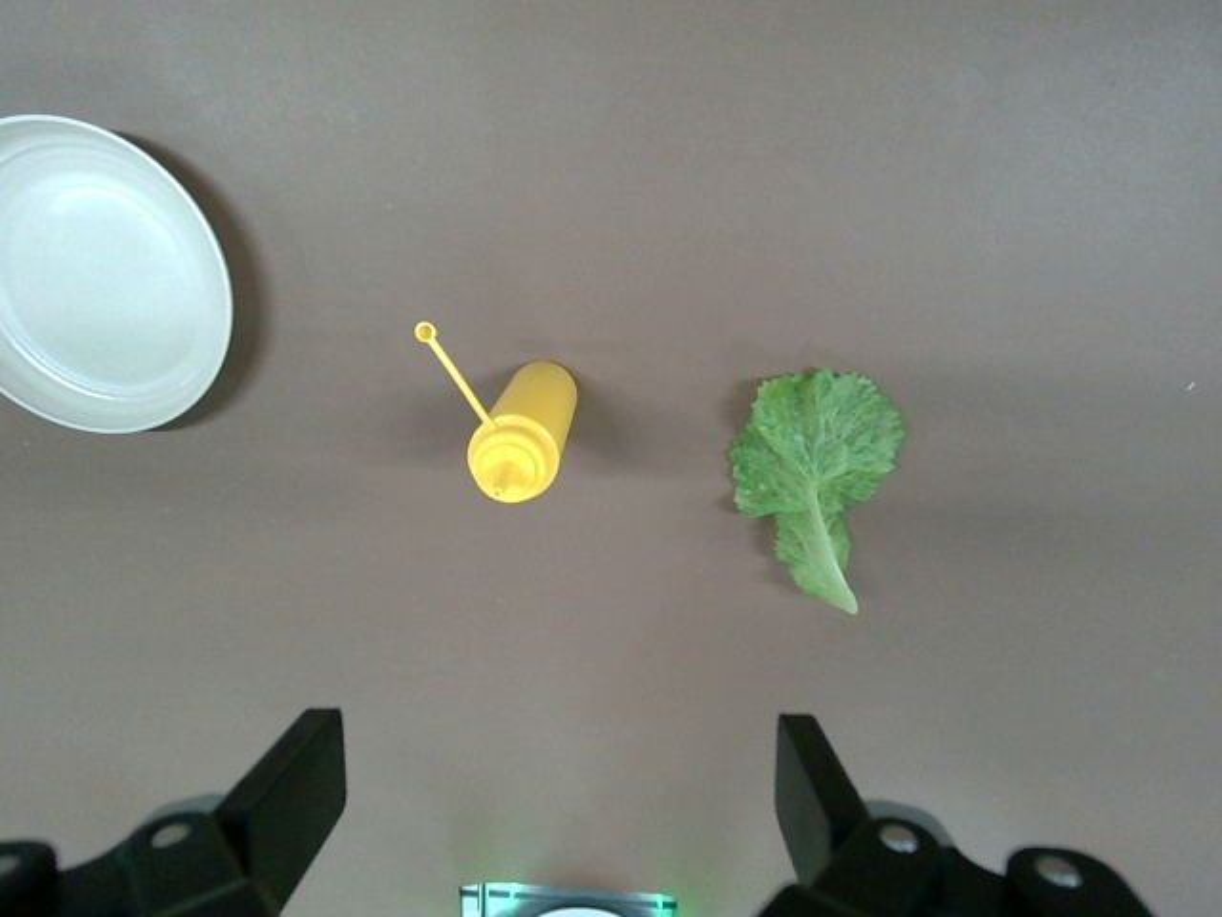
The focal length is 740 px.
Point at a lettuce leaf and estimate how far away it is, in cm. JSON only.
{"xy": [816, 447], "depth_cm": 50.2}
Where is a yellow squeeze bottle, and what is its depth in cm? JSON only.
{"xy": [516, 449], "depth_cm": 37.1}
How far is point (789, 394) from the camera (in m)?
0.500
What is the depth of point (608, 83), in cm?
45.1
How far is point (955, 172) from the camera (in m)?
0.463
